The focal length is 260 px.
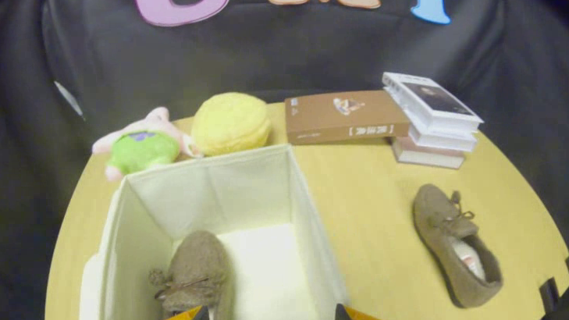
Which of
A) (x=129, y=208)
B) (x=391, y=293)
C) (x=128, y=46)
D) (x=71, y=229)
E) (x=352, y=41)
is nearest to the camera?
(x=129, y=208)

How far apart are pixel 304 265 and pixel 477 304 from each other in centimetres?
27.3

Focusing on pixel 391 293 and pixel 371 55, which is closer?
pixel 391 293

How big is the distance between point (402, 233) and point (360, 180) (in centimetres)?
14.6

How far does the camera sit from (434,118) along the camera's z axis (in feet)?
1.64

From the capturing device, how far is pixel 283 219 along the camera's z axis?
369 mm

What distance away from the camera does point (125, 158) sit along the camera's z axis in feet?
1.36

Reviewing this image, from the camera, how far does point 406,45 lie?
0.79 meters

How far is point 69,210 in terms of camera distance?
1.459 ft

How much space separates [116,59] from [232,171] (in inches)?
28.86

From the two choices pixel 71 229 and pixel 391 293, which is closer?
pixel 391 293

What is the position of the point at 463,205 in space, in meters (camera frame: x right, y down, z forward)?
(0.367, 0.083, 0.425)

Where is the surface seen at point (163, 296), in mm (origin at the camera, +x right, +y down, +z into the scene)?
(-144, 175, 233)

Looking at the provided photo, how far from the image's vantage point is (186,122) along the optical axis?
0.70 m

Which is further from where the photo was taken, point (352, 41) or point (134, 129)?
point (352, 41)

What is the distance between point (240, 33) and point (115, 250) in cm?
77.5

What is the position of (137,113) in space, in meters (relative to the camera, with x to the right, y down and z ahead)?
(-0.533, -0.228, 0.833)

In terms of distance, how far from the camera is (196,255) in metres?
0.29

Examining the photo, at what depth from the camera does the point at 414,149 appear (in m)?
0.51

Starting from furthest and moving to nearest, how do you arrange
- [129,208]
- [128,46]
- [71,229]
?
[128,46] > [71,229] > [129,208]

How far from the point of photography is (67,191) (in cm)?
62.6

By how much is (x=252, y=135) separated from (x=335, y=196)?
202 millimetres

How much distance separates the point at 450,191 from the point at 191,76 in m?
0.84
